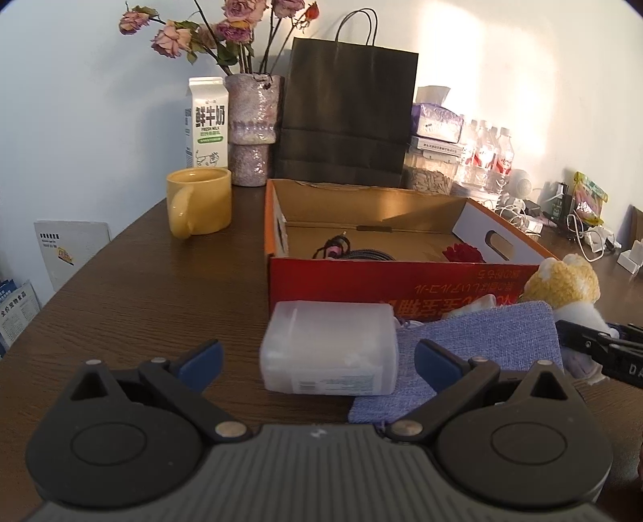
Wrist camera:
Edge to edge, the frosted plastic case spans 8.4 centimetres.
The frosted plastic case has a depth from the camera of 17.3 centimetres.
